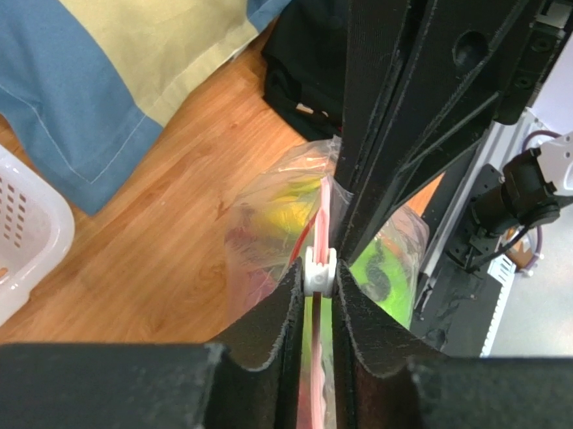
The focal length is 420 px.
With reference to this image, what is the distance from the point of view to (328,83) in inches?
20.63

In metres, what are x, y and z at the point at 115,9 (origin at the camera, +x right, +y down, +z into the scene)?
(-0.139, -0.168, 0.357)

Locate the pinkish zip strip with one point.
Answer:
(323, 212)

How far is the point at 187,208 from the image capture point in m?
0.454

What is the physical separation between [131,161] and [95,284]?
117 millimetres

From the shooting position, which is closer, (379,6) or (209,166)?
(379,6)

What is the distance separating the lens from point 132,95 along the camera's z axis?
38.2 centimetres

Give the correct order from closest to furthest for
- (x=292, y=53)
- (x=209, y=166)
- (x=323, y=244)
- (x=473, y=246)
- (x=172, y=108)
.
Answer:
(x=323, y=244) → (x=172, y=108) → (x=209, y=166) → (x=292, y=53) → (x=473, y=246)

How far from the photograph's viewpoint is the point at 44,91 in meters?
0.333

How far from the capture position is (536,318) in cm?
57.6

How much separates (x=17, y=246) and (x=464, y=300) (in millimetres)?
495

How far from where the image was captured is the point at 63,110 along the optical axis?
1.104 ft

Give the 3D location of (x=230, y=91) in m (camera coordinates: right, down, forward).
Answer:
(-0.069, -0.152, 0.532)

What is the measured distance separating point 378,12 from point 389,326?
8.1cm

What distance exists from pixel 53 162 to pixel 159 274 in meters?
0.138

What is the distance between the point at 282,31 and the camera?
1.703 ft

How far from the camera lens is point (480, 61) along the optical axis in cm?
10.5
